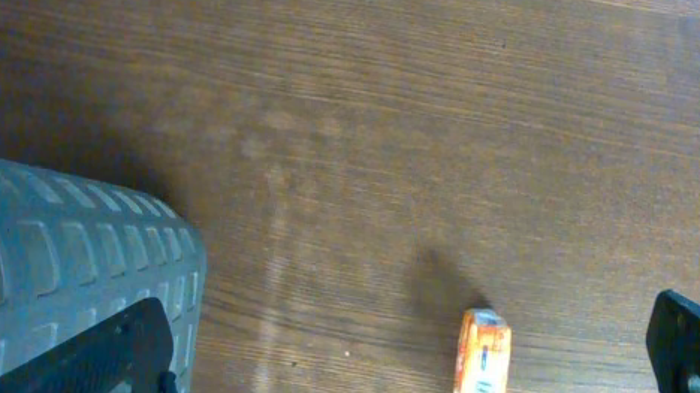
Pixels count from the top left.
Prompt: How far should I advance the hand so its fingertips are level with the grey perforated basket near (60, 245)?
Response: ~6.2 cm

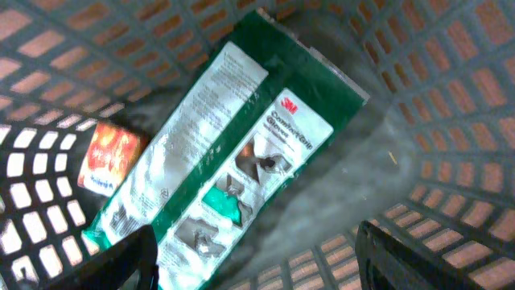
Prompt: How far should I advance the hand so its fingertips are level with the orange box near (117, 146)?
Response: ~17.4 cm

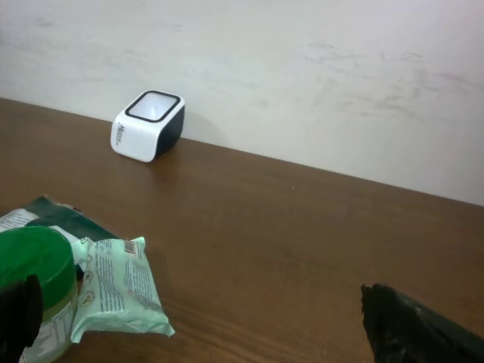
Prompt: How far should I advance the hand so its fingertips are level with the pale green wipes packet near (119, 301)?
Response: ~11.7 cm

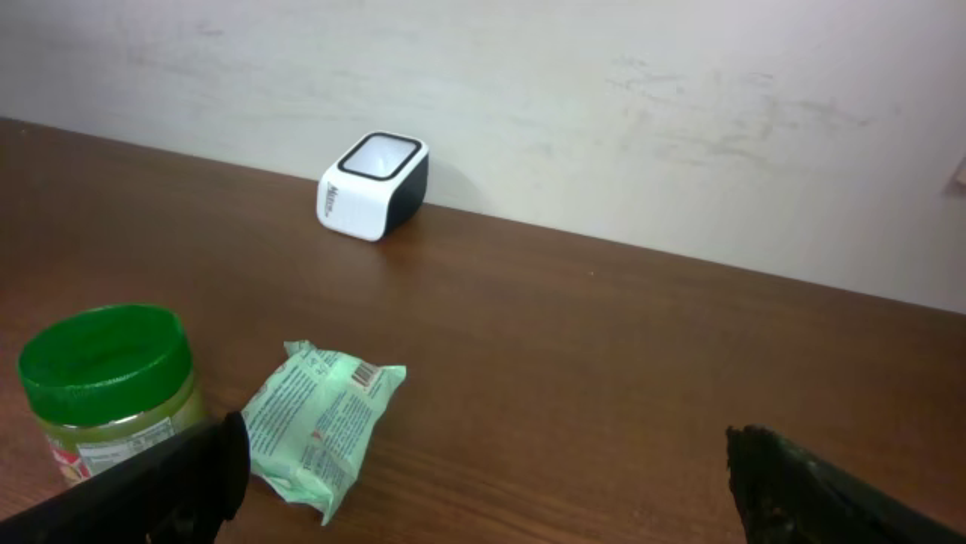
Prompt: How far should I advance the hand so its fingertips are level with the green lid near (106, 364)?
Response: ~9.8 cm

